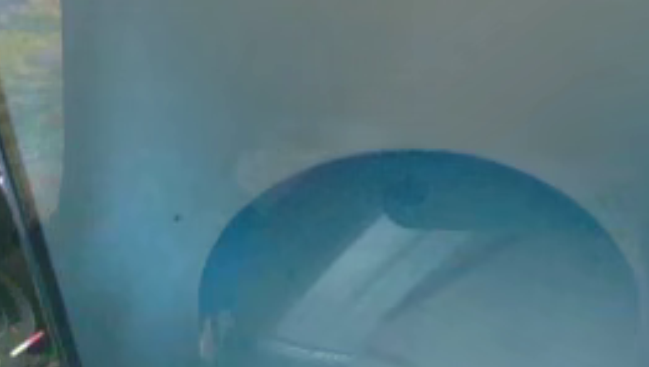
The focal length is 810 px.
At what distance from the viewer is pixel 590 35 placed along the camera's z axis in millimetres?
61

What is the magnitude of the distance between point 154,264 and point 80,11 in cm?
2.5

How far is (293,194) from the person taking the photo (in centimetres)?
7.4

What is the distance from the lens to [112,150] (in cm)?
7.5

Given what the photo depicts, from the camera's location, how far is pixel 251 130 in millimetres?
71

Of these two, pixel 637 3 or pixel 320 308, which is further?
pixel 320 308

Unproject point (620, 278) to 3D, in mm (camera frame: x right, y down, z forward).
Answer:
(28, 9, 73)

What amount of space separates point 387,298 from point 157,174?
2.4cm

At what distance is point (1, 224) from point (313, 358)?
20.84 inches

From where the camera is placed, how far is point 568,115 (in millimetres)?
65

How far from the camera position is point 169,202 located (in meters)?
0.08

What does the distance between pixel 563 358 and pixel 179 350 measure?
3.9 cm

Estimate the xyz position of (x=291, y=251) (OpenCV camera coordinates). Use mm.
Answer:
(-3, 6, 77)

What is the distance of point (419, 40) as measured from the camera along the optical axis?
0.06 m

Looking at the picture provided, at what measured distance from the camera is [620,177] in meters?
0.07

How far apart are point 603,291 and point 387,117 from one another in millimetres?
27

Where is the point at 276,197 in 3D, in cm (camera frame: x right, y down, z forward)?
(-0.4, 0.1, 7.4)

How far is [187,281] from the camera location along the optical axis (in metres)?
0.08

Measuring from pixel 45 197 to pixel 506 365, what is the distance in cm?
4.7
